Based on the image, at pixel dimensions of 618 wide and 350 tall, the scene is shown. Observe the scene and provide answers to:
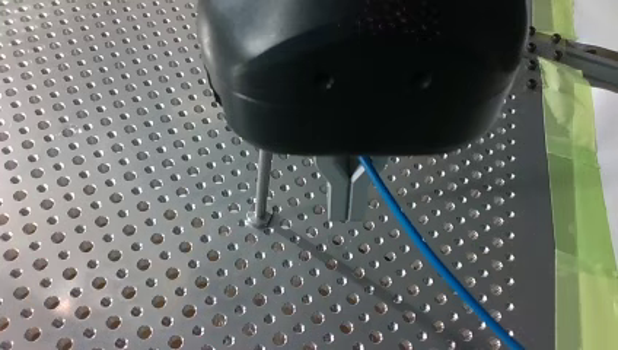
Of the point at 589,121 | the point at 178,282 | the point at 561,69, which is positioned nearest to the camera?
the point at 178,282

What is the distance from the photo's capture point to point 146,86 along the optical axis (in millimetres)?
377

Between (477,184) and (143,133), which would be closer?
(143,133)

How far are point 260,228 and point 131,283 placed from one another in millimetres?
92

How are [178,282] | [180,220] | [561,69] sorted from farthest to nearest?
[561,69]
[180,220]
[178,282]

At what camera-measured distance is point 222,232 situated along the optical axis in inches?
12.58

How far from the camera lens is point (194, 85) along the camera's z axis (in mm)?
385

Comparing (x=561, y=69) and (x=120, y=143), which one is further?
(x=561, y=69)

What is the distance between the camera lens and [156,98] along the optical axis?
0.371 m

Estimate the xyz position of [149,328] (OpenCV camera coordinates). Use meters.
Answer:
(-0.102, 0.087, 0.276)

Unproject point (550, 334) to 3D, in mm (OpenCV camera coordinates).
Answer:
(165, 102, 311)

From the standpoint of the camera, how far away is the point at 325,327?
0.954 ft

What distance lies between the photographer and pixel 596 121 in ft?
1.421

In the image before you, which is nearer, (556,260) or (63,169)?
(63,169)

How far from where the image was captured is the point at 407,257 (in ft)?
1.070

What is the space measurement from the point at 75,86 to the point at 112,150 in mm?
76

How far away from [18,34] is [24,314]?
0.254m

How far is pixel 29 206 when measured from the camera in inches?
11.98

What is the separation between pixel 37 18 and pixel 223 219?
10.49 inches

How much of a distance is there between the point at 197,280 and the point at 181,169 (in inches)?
3.52

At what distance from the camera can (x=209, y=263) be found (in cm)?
30.2

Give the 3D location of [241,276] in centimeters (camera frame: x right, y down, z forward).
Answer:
(-4.9, 5.9, 30.0)

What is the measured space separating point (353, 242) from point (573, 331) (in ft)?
0.548
